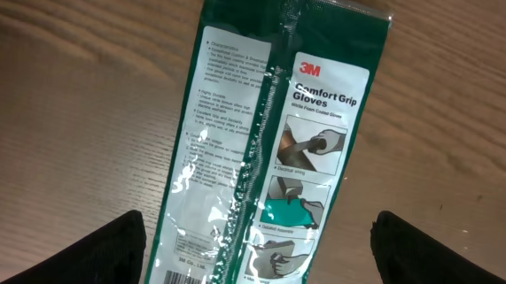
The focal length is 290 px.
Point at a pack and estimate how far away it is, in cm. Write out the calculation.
Position in the image: (288, 48)
Opposite edges: (179, 123), (347, 160)
Span in the image = √((347 − 179)² + (160 − 123)²) = 172 px
Actual span ≈ 13.5 cm
Distance from the camera = focal length × actual span ÷ span in the image = 290 × 13.5 ÷ 172 = 22.8 cm
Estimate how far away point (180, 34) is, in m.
0.215
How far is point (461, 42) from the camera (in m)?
0.236
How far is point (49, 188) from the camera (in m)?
0.226
